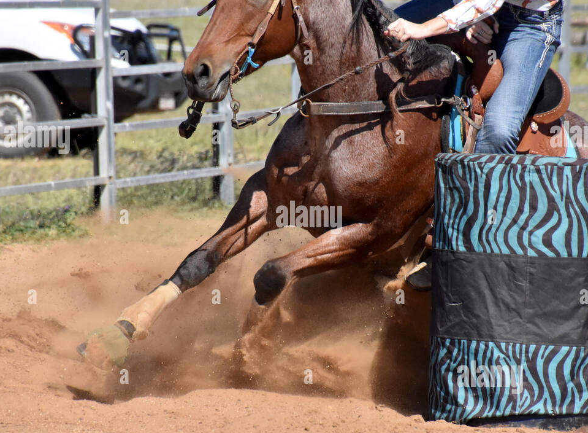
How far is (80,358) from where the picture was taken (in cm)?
970

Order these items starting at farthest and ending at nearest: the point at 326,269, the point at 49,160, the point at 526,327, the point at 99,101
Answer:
the point at 49,160 → the point at 99,101 → the point at 326,269 → the point at 526,327

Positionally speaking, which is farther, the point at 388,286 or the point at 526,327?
the point at 388,286

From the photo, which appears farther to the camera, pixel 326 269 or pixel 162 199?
pixel 162 199

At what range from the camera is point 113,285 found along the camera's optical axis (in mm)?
11677

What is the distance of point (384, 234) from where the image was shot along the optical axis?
8.73 m

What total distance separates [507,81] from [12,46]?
35.5 feet

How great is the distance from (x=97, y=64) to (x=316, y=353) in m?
5.85

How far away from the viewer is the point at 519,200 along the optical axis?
289 inches

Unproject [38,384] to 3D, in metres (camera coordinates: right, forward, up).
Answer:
(-1.29, 8.73, -0.85)

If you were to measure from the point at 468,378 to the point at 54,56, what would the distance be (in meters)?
11.4

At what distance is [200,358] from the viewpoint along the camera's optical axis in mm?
9938

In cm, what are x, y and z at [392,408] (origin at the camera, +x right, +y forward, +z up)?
(52, 912, -101)

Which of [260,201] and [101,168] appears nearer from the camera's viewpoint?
[260,201]

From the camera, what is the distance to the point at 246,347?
9320 mm

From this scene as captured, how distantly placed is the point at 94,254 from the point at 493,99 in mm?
5094

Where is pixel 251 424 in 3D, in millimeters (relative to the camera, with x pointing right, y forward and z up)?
(-188, 7698, -925)

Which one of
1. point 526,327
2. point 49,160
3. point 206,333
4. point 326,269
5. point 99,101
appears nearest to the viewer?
point 526,327

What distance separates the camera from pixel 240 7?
7.73 meters

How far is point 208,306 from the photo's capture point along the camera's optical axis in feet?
35.4

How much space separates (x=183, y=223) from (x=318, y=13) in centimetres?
739

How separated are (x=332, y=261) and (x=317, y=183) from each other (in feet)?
1.30

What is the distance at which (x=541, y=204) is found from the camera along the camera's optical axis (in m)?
7.31
